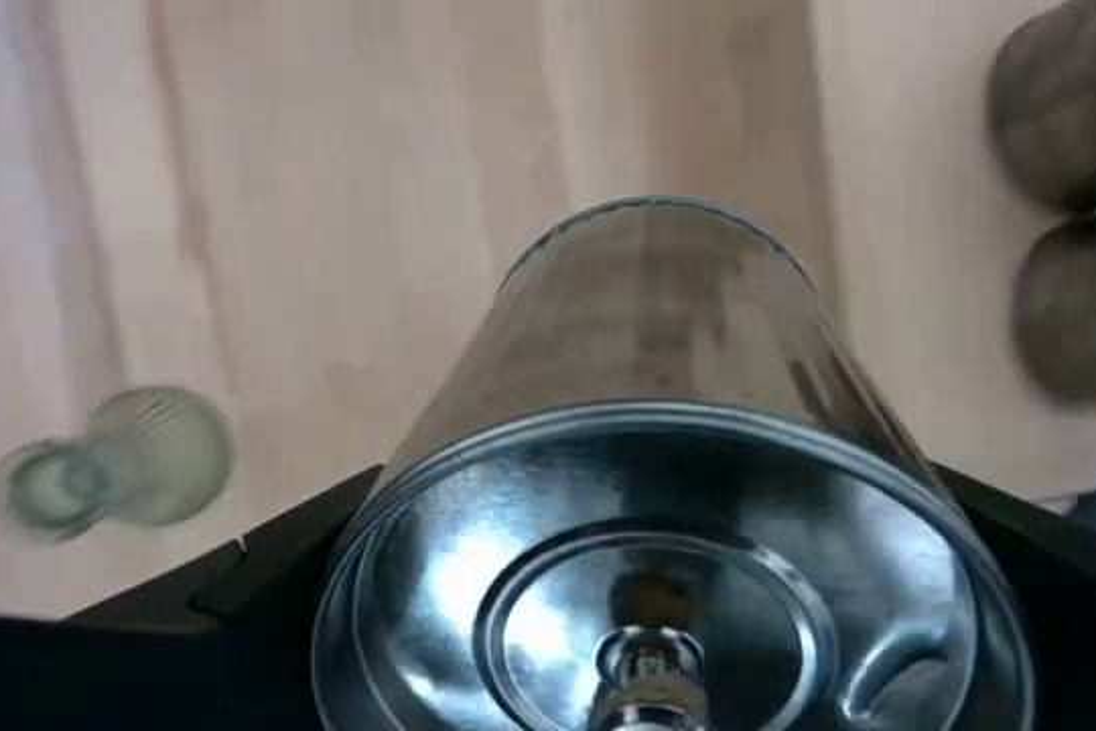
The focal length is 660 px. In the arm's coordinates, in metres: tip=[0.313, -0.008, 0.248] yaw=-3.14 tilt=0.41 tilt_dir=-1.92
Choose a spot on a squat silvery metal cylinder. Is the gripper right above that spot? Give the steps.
Squat silvery metal cylinder: at (666, 510)
Where the gripper would land: (643, 481)
Gap right in the picture ~ -0.006 m (measured in the arm's xy plane; from this camera angle, the point appears right of the landing spot)
Gap up in the picture ~ 0.002 m
Picture right, in the arm's axes = (cos(yaw), sin(yaw)) = (cos(-3.14), sin(-3.14)) = (-1.000, -0.002)
Picture up, in the arm's axes = (-sin(yaw), cos(yaw)) = (0.002, -1.000)
Move = gap right * picture right + gap up * picture up = -0.006 * (-1.000, -0.002) + 0.002 * (0.002, -1.000) = (0.006, -0.002) m
New position = tip + move = (0.313, -0.008) + (0.006, -0.002) = (0.319, -0.010) m
Distance to move = sqrt(0.006**2 + (-0.002)**2) = 0.006 m
Lined up (within 0.02 m)? 0.006 < 0.02, so yes
